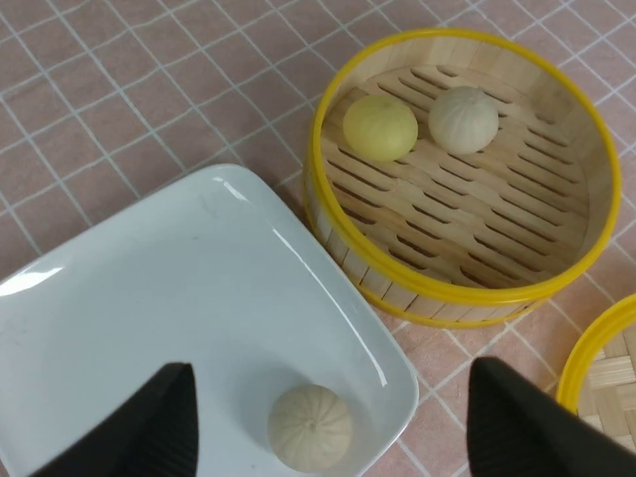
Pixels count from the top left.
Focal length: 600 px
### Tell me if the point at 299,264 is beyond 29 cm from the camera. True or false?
True

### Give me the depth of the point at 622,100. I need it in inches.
About 21.9 in from the camera.

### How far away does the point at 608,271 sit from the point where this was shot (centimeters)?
47.9 cm or so.

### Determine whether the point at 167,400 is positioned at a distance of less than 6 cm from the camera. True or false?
False

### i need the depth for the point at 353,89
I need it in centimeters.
Depth: 47.8 cm.

